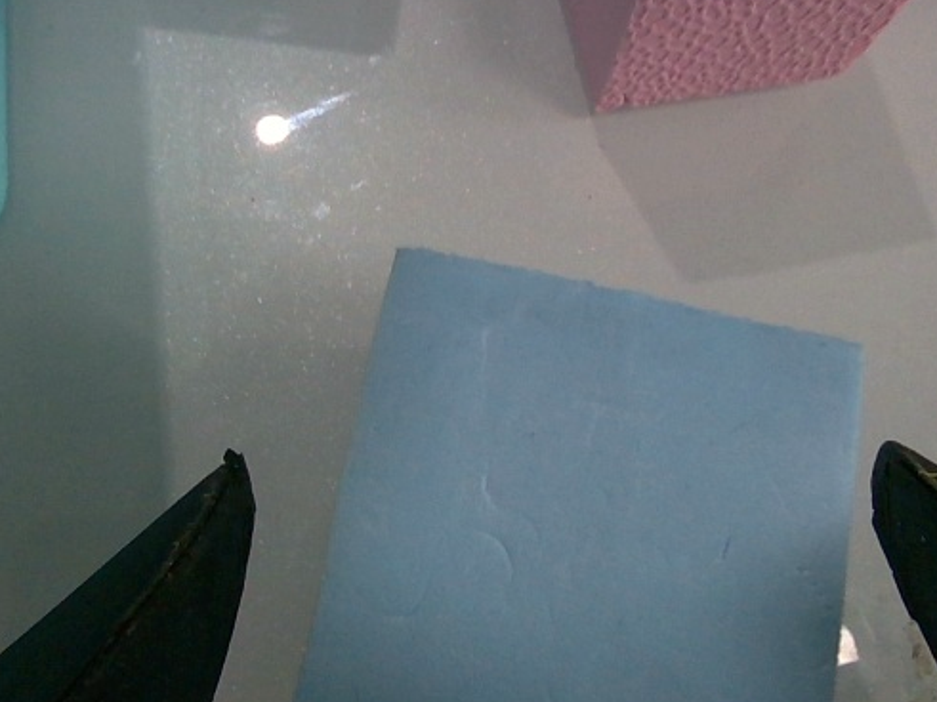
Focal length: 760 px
sideways move to the pale blue block at pixel x=594, y=523 (inches) = right: 0.2
